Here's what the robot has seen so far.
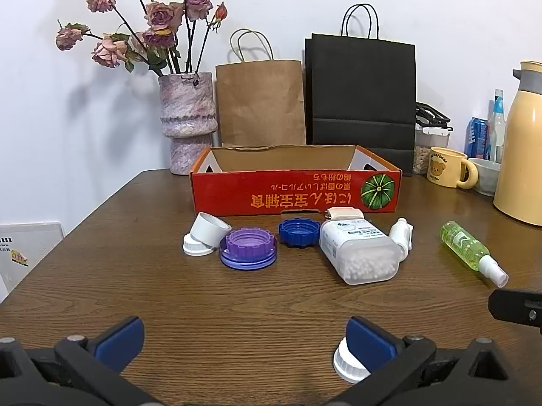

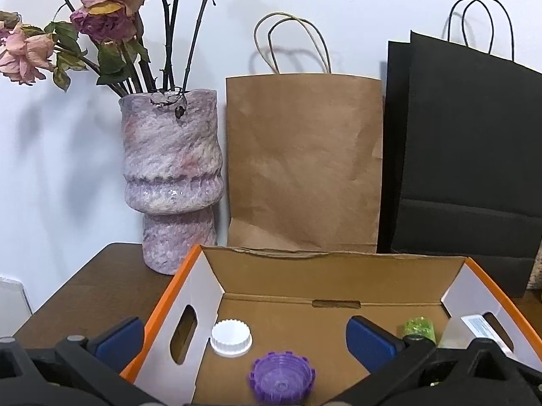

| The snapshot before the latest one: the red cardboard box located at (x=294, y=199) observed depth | 46.8 cm |
